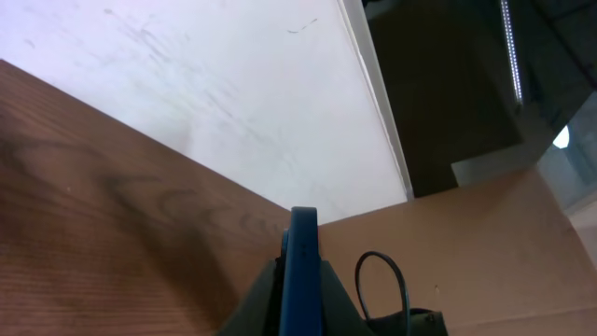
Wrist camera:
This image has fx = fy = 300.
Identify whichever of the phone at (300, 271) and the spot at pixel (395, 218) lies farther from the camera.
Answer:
the spot at pixel (395, 218)
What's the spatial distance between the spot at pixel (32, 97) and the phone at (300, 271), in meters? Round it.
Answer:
0.44 m
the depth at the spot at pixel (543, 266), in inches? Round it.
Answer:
33 in
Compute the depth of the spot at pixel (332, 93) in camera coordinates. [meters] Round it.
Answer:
0.48 m
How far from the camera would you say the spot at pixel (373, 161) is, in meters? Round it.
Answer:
0.73 m
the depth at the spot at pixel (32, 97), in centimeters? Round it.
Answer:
36 cm
